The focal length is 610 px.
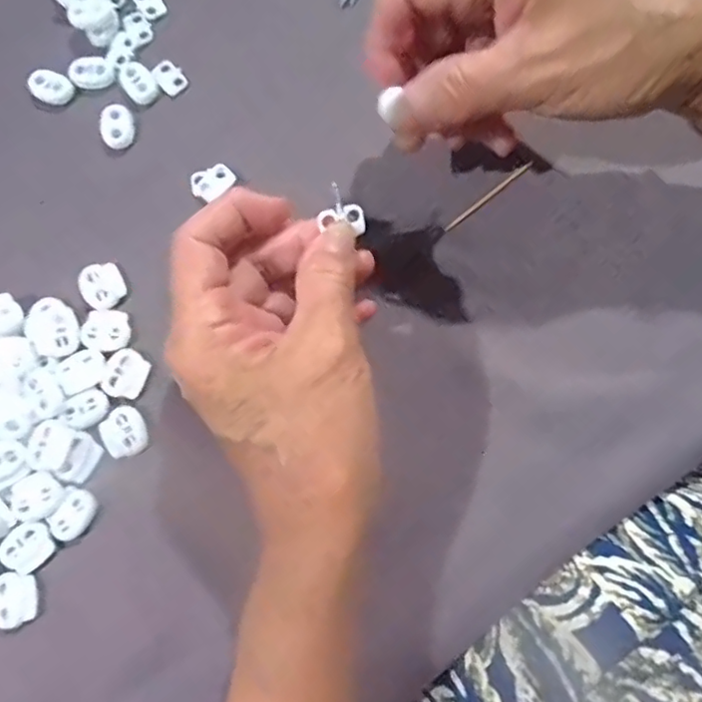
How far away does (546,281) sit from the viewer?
0.289 meters

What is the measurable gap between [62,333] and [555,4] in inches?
9.34

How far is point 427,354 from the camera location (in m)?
0.278

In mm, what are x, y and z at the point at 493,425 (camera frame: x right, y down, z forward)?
(63, 33, 271)

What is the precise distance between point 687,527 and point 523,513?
0.074m

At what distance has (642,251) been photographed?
28.9 cm

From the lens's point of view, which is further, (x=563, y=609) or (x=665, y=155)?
(x=665, y=155)

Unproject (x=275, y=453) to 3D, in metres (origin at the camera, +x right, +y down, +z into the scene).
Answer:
(-0.024, 0.033, 0.193)

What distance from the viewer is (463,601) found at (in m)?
0.263

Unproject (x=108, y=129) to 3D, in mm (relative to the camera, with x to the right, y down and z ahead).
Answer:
(-119, -108, 297)

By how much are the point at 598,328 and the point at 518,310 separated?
0.038 meters

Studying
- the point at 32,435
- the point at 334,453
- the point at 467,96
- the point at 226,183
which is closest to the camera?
the point at 334,453

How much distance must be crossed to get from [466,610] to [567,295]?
0.151m

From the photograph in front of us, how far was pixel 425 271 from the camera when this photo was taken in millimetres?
285

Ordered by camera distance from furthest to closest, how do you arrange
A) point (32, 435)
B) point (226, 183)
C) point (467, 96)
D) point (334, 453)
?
point (226, 183) > point (32, 435) > point (467, 96) > point (334, 453)

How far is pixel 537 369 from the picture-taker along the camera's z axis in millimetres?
278

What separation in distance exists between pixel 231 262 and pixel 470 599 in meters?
0.175

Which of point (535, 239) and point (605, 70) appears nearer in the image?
point (605, 70)

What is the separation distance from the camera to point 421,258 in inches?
11.26

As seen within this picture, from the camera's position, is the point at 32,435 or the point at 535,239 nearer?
the point at 32,435

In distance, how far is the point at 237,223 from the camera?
0.222 m

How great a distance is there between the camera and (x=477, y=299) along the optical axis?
28.3 centimetres

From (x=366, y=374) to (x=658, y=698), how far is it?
156 mm
